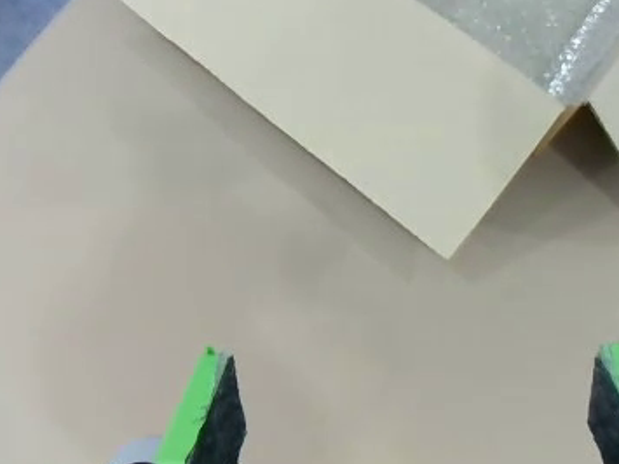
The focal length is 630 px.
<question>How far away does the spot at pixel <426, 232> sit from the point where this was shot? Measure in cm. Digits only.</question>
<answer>41.7</answer>
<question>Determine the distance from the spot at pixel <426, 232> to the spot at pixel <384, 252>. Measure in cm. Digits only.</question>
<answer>4.4</answer>
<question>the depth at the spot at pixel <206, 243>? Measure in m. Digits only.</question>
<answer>0.468</answer>
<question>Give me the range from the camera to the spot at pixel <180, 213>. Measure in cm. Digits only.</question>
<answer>47.4</answer>
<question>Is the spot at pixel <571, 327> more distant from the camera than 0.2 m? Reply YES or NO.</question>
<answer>YES</answer>
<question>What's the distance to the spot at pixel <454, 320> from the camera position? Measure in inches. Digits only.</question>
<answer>17.2</answer>
